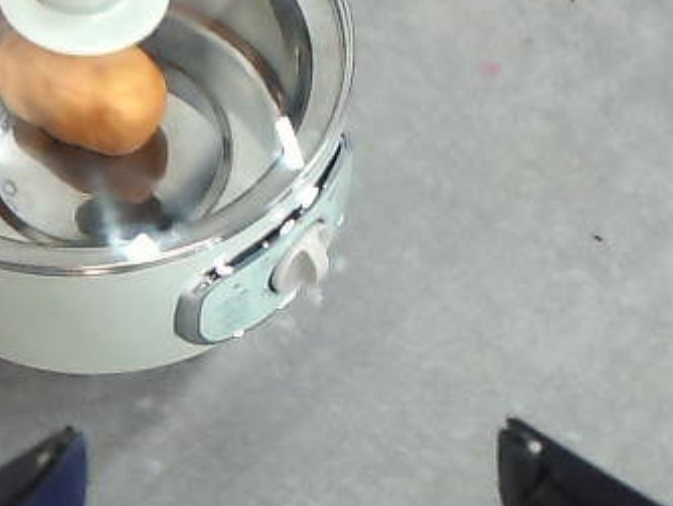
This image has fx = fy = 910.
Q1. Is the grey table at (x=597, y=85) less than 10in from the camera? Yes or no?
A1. no

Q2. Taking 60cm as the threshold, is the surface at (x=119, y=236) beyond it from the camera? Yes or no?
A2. no

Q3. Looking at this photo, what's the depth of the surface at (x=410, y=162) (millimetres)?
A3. 564mm

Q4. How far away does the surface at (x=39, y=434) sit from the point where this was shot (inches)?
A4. 18.1in

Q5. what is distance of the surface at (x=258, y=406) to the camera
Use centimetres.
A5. 48.2cm

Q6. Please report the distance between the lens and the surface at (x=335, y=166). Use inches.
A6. 16.7in

